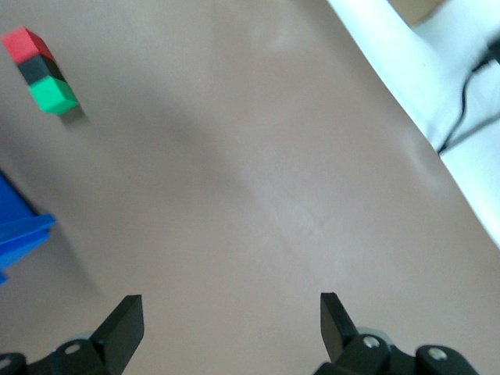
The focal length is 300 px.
What gripper opening do I need for the green cube at 52,94?
[1] 0.049 m
[2] 0.034 m
1
